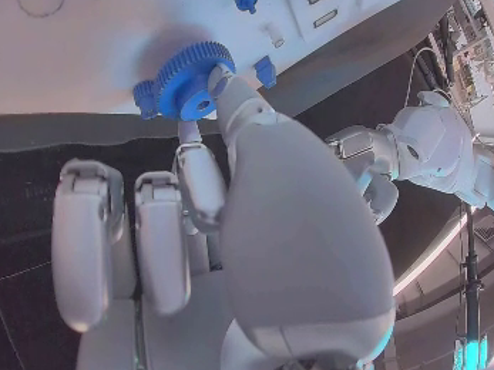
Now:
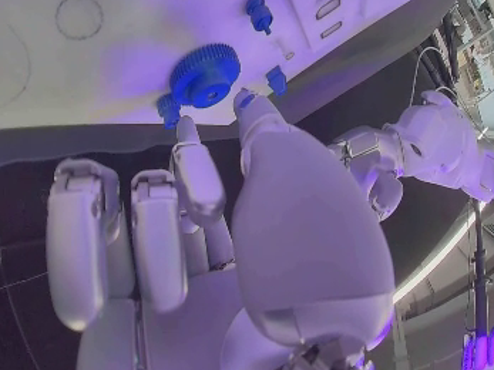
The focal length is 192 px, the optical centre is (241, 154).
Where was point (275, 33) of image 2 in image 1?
[262, 16]
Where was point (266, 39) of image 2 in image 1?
[253, 22]
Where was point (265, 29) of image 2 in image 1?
[250, 8]
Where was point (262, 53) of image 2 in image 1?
[249, 40]
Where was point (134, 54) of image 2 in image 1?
[103, 35]
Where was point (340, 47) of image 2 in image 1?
[335, 41]
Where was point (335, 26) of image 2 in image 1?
[329, 14]
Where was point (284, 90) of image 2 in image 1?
[273, 83]
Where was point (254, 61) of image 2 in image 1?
[240, 50]
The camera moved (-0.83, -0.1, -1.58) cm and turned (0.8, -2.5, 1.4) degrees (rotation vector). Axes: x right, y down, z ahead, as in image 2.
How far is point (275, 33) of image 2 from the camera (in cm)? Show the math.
Same point in image 1: (262, 16)
Lens distortion: too large to triangulate
Estimated depth ≈ 15.3 cm
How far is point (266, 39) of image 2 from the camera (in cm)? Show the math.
Same point in image 1: (253, 22)
Lens distortion: too large to triangulate
Estimated depth ≈ 15.7 cm
